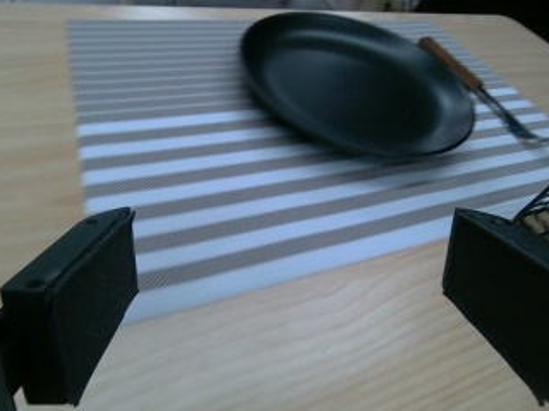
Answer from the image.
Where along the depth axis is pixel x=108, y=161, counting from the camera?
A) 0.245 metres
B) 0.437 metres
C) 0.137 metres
A

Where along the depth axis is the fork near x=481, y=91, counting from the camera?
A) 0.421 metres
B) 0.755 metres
A

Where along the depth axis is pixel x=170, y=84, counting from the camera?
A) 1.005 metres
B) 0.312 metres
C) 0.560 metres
B

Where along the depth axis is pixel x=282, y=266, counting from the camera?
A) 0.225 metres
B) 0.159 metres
A

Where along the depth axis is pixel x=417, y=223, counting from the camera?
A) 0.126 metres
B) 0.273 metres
B

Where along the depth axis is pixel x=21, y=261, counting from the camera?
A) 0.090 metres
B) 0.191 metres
B

